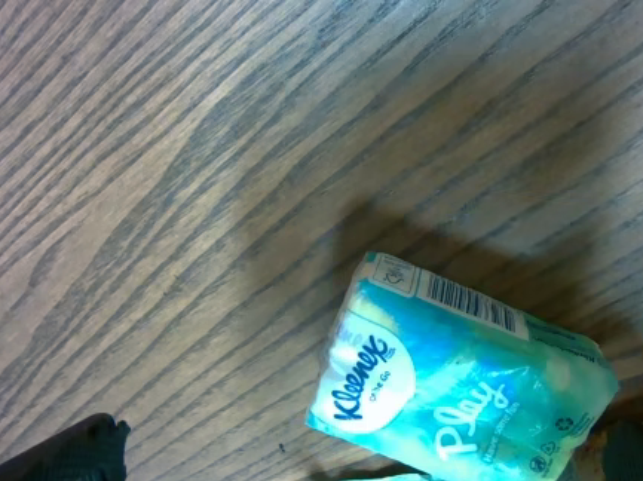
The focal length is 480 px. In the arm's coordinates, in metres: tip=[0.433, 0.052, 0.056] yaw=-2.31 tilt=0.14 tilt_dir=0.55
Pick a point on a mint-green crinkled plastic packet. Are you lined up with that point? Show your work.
Mint-green crinkled plastic packet: pixel (464, 388)
Going straight down, the gripper lands at: (393, 348)
Offset right in the picture ≈ 0.019 m
Offset up in the picture ≈ -0.010 m
Picture right, in the arm's axes = (cos(yaw), sin(yaw)) = (cos(-2.31), sin(-2.31)) = (-0.674, -0.739)
Picture up, in the arm's axes = (-sin(yaw), cos(yaw)) = (0.739, -0.674)
Move = offset right × picture right + offset up × picture up = 0.019 × (-0.674, -0.739) + (-0.010) × (0.739, -0.674) = (-0.020, -0.007) m
Target = tip + move = (0.433, 0.052) + (-0.020, -0.007) = (0.413, 0.045) m
Length of the move = √((-0.020)² + (-0.007)²) = 0.021 m
Lined up (within 0.02 m)? 0.021 ≥ 0.02, so no
